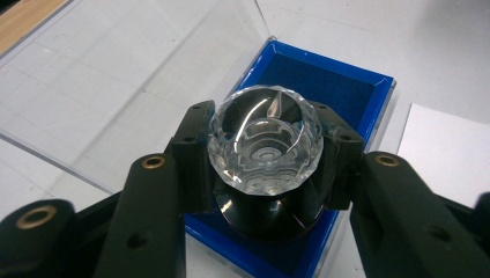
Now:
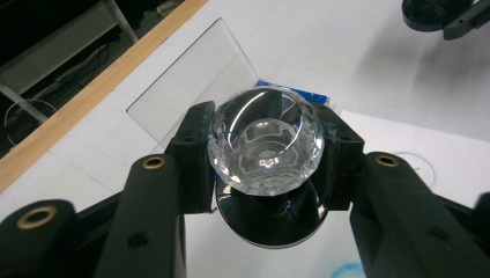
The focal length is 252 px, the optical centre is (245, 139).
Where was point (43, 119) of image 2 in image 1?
out of view
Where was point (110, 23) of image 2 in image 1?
out of view
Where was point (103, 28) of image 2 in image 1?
out of view
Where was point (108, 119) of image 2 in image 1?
[9, 89]
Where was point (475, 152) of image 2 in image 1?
out of view
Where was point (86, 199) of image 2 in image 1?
out of view
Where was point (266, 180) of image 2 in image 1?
moved
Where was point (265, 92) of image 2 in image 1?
moved
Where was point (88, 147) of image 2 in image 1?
out of view
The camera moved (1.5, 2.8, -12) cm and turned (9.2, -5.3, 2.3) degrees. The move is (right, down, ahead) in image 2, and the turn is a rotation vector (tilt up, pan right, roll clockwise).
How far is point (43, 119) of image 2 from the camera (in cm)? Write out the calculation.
Match in image 1: out of view, so can't triangulate
Estimated depth ≈ 141.3 cm
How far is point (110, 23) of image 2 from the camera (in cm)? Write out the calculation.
Match in image 1: out of view, so can't triangulate
Estimated depth ≈ 158.0 cm
